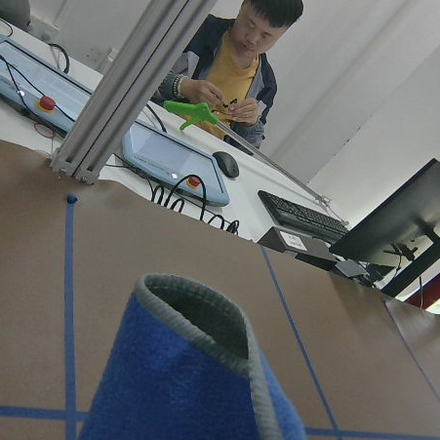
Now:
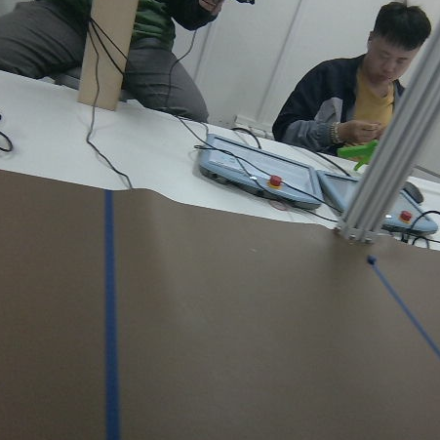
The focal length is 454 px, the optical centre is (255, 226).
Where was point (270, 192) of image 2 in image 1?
[35, 113]
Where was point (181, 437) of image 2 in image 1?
out of view
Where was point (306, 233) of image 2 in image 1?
[4, 152]
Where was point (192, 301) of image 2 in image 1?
out of view
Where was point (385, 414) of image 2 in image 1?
out of view
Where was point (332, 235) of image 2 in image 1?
[41, 165]
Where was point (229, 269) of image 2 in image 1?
out of view
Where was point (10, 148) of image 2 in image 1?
out of view
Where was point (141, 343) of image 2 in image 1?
out of view
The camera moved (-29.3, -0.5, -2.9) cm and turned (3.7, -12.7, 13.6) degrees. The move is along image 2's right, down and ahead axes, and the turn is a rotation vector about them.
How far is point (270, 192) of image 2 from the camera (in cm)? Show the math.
In image 1: (35, 113)
Lens distortion: small
With the camera's turn undone = (35, 113) rotated by (-3.7, 12.7, -13.6) degrees = (135, 190)
Parallax in x = 135 - 270 = -135 px
Pixels from centre = 135 - 255 = -120 px
Depth = (focal length * move right - pixels from centre * move ahead) / parallax = (454 * (-29.3) - (-120) * (-2.9)) / (-135) = (-13302.2 - 348) / (-135) = -13650.2 / (-135) = 101.1 cm
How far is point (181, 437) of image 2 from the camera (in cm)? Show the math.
In image 1: out of view, so can't triangulate
Depth ~ 35.2 cm
